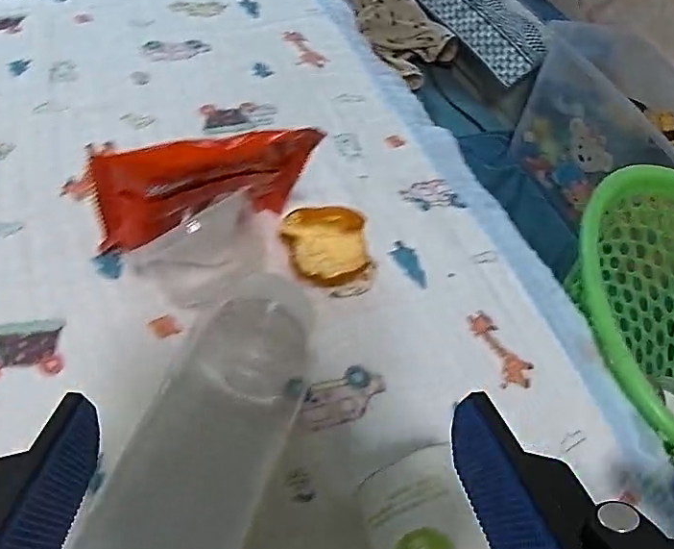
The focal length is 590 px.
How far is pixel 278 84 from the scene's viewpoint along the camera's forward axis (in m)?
0.419

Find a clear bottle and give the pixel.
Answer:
[194, 461]

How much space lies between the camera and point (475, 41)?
41.12 inches

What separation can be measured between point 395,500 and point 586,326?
0.211 metres

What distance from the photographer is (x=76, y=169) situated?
31.1cm

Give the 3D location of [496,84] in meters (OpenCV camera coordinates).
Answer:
(0.308, -0.353, 1.050)

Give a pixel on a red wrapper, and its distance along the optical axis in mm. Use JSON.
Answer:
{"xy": [194, 182], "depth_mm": 246}

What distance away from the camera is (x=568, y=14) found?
3.647 feet

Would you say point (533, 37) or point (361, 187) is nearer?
point (361, 187)

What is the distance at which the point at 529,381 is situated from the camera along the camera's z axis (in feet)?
1.051

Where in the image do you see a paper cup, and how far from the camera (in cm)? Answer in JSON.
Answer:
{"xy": [412, 547], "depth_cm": 19.2}

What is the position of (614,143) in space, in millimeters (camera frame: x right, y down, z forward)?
(427, -192, 816)

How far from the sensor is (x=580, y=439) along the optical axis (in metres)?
0.307

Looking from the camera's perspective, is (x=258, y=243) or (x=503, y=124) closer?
(x=258, y=243)

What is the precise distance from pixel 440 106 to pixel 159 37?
2.334 feet

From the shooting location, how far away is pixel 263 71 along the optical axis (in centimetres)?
42.5

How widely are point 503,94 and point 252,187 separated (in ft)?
2.933

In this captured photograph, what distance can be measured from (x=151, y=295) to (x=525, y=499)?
0.229m

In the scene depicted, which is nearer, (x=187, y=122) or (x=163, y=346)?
(x=163, y=346)

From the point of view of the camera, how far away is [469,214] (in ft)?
1.280
